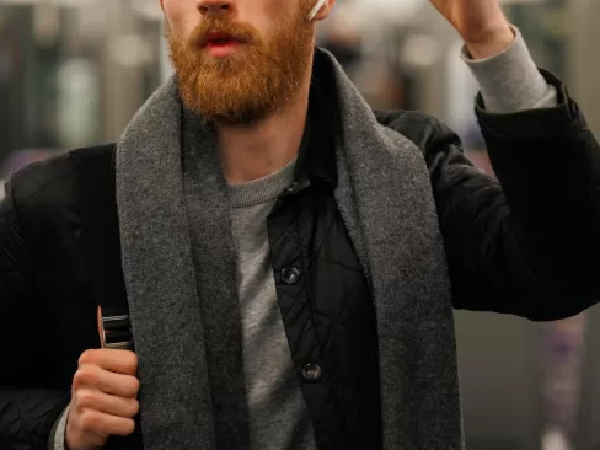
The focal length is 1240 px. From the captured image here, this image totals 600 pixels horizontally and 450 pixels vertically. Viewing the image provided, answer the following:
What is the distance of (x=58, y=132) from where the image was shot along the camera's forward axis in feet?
27.9

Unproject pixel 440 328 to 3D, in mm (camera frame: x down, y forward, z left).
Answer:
(131, 1599, -178)

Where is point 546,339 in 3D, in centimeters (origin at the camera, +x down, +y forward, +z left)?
(49, 540, -105)

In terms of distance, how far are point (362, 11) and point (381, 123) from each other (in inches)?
441

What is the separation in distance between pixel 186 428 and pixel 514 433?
2.84 meters

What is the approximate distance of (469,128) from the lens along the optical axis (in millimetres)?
8270

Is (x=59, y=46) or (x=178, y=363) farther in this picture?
(x=59, y=46)

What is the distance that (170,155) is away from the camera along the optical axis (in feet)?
5.36

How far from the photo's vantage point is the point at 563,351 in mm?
5375

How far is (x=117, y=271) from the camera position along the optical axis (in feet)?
5.21

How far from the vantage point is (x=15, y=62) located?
26.7ft

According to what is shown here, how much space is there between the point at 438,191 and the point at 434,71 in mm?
7129

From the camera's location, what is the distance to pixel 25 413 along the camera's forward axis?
153 centimetres

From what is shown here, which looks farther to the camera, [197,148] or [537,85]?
[197,148]

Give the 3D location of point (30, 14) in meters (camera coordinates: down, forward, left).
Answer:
(-1.40, 8.14, 1.79)

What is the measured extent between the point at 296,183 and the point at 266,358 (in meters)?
0.23

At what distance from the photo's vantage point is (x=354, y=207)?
1626 millimetres

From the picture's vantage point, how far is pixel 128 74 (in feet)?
28.2

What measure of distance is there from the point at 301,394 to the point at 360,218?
235 millimetres

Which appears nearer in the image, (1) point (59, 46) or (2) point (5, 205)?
(2) point (5, 205)

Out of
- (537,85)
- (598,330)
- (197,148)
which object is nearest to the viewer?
(537,85)

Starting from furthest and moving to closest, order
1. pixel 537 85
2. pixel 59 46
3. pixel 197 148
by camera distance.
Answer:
pixel 59 46, pixel 197 148, pixel 537 85

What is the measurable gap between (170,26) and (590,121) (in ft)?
18.7
